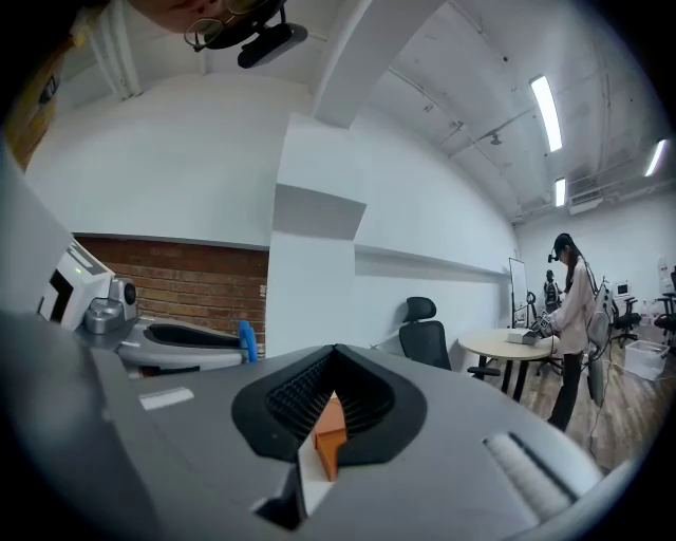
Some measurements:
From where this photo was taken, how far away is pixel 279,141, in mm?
about 793 mm

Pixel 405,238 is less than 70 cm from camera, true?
no

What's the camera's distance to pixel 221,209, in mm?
about 638 mm

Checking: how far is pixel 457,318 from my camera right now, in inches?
about 54.5 in

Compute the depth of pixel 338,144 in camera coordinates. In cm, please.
about 69.2 cm

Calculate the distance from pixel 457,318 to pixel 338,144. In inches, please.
about 72.2 in

